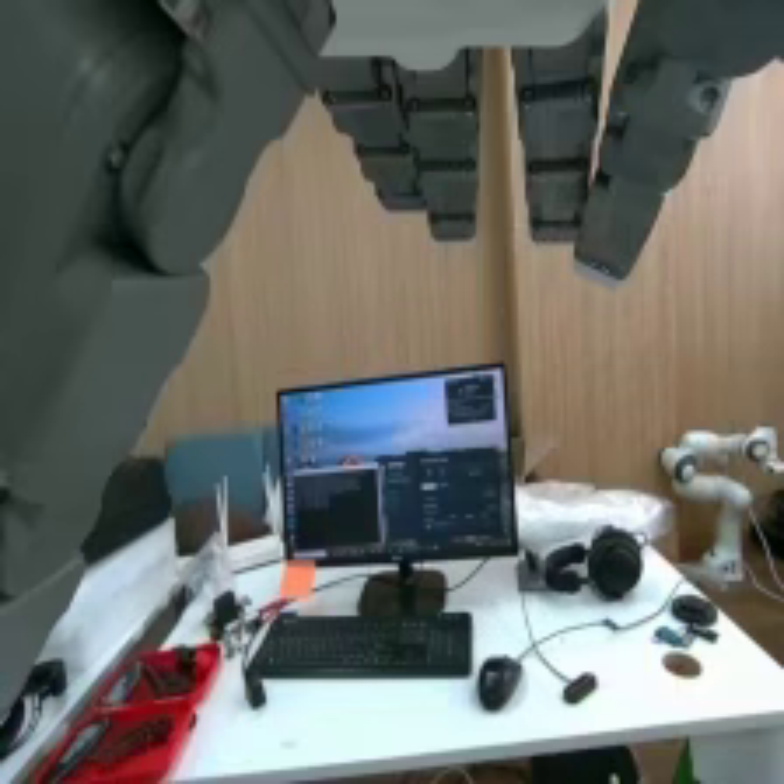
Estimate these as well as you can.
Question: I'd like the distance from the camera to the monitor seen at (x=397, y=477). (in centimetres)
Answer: Somewhere near 110 centimetres.

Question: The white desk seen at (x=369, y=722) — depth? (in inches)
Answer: The white desk seen at (x=369, y=722) sits about 32 inches away.

